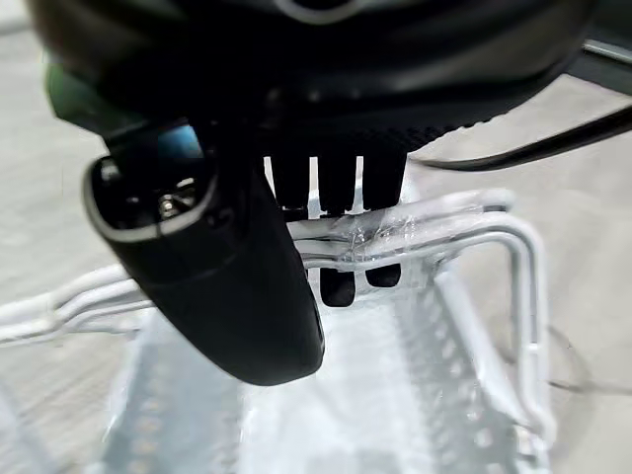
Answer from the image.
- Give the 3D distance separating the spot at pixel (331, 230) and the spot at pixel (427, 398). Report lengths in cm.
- 23.3 cm.
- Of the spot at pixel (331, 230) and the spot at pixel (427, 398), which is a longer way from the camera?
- The spot at pixel (427, 398).
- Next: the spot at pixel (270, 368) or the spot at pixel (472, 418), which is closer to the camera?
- The spot at pixel (270, 368).
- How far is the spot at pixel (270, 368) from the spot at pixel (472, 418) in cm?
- 18.5 cm.
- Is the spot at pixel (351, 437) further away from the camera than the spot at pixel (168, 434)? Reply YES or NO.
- YES.
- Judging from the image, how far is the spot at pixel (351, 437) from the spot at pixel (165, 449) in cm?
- 17.8 cm.
